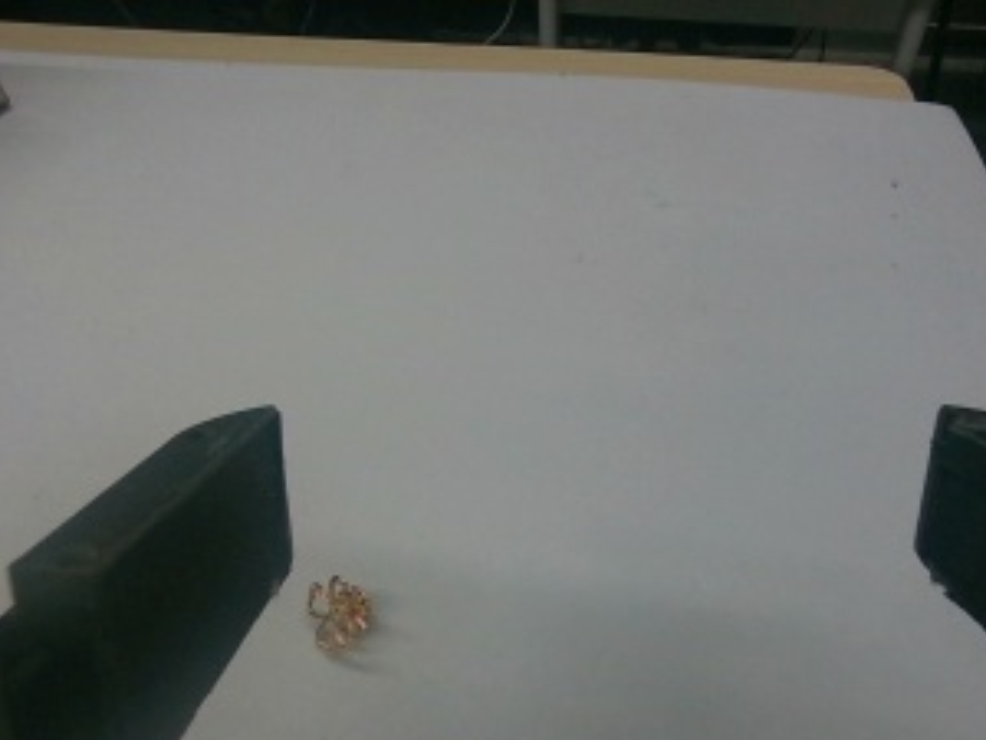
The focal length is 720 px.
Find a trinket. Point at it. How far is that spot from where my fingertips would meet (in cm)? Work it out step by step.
Where the fingertips would meet: pixel (591, 435), depth ≈ 11.2 cm
Trinket: pixel (340, 613), depth ≈ 17.0 cm
Ahead = object depth - fingertip depth = 17.0 - 11.2 = 5.8 cm
Right of the fingertips ≈ -5.5 cm
Down from the fingertips ≈ 4.6 cm
Distance = √(ahead² + right² + down²) = √(5.8² + (-5.5)² + 4.6²) = 9.2 cm
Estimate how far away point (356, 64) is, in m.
0.44
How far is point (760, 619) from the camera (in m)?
0.17
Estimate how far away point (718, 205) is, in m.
0.30
